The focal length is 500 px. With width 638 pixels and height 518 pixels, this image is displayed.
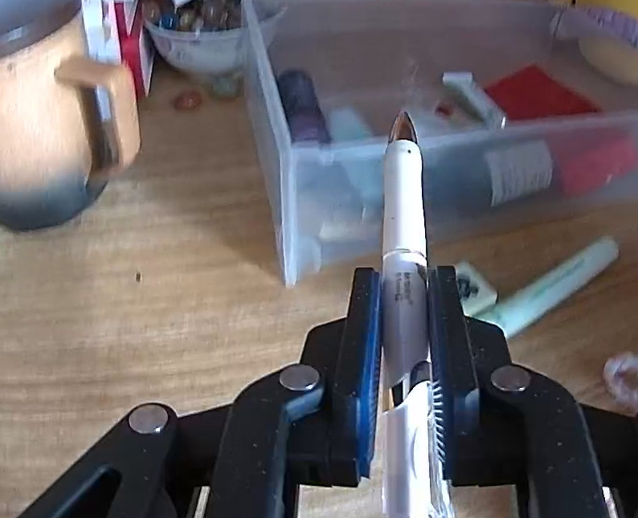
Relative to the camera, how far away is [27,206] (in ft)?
0.740

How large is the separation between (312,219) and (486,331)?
12.3 cm

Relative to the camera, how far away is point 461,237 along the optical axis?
0.254m

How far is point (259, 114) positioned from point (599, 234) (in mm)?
207

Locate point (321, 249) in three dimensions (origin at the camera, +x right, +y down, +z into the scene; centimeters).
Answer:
(0.1, -0.4, 22.7)

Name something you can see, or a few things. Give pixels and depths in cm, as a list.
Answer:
- white pen (406, 218): 13.3 cm
- mint highlighter (557, 287): 21.6 cm
- dark bottle (301, 106): 27.9 cm
- brown mug (30, 106): 18.9 cm
- red packet (541, 94): 30.5 cm
- wooden desk (87, 347): 20.6 cm

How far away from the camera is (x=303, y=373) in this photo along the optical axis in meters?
0.087

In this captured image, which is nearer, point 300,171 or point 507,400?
point 507,400

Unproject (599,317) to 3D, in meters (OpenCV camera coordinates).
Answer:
(0.138, 0.035, 0.219)

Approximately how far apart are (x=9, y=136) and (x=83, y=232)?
7.0 centimetres

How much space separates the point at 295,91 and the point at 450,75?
0.132 m

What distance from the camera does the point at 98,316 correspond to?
0.217 meters

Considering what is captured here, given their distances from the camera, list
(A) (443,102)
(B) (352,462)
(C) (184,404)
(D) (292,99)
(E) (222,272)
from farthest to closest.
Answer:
(A) (443,102)
(D) (292,99)
(E) (222,272)
(C) (184,404)
(B) (352,462)

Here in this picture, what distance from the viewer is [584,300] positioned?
22.7cm

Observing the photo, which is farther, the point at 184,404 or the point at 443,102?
the point at 443,102

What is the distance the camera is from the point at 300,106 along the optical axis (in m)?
0.278

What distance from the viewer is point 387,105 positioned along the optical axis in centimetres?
32.7

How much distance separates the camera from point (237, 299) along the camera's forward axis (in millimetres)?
228
